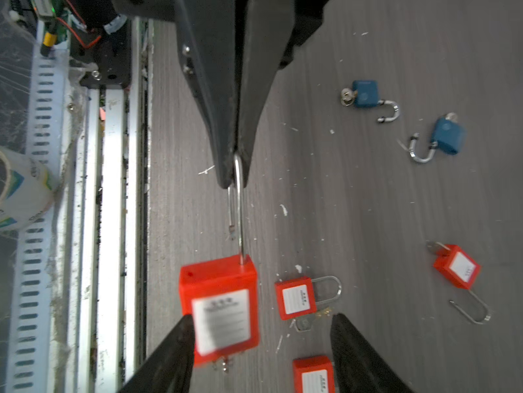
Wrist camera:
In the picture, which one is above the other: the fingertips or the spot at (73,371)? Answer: the fingertips
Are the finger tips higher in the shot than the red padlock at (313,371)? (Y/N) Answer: Y
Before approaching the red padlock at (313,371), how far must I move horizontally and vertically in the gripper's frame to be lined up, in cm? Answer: 5.7 to the right; 20.1 down
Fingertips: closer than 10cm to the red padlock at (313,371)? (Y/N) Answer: N
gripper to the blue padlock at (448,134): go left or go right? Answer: right
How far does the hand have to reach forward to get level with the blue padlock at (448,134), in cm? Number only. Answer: 27.8
